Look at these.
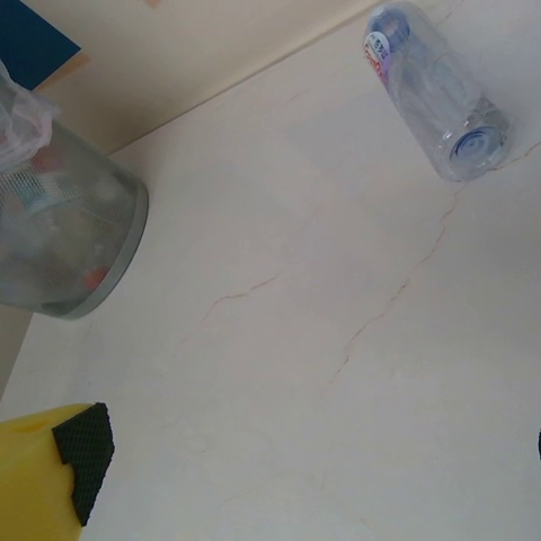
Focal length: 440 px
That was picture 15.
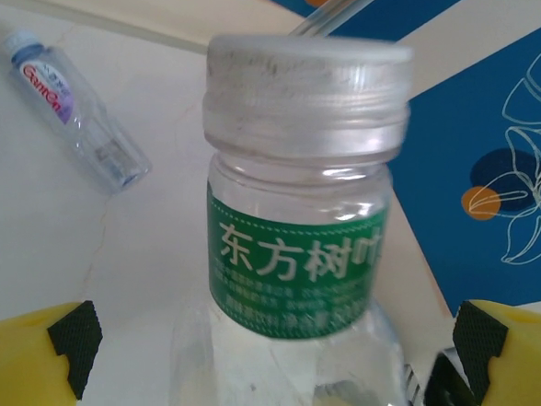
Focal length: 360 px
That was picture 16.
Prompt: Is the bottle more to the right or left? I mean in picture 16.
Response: Left

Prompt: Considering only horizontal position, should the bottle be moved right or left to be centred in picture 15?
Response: Left

